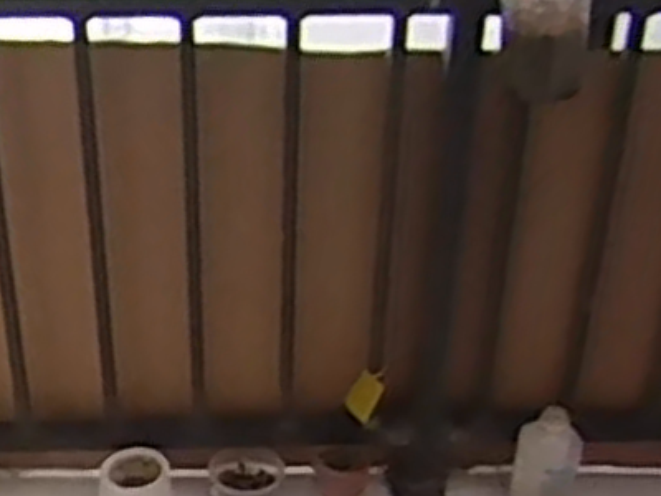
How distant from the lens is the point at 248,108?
1561 millimetres

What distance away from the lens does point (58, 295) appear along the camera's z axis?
67.55 inches

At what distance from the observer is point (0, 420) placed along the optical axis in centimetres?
177.9

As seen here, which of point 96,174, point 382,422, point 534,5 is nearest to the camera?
point 534,5

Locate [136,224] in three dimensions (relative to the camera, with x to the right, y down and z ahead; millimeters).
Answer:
(-269, -34, 1661)

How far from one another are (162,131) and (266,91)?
14.9 centimetres

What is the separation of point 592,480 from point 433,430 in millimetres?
255

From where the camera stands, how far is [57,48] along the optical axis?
4.854 feet

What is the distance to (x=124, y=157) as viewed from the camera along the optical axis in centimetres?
159.5

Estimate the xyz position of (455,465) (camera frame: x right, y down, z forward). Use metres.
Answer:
(0.192, 0.335, 1.864)

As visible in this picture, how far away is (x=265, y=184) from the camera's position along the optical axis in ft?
5.419

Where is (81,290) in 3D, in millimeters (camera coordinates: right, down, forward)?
(-354, 59, 1694)

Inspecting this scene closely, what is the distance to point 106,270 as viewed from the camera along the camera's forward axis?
66.35 inches

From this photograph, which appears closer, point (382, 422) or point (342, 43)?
point (342, 43)

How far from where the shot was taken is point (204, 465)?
1804mm

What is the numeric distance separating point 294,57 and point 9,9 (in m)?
0.351

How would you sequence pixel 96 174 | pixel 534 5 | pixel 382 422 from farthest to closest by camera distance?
pixel 382 422, pixel 96 174, pixel 534 5

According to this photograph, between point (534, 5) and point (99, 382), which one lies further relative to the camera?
point (99, 382)

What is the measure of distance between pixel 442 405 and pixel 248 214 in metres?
0.428

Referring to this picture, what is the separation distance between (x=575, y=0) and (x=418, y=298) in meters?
0.543

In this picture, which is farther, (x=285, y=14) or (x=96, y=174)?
(x=96, y=174)

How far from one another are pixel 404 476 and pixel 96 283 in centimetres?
56.0

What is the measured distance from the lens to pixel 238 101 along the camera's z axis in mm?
1555
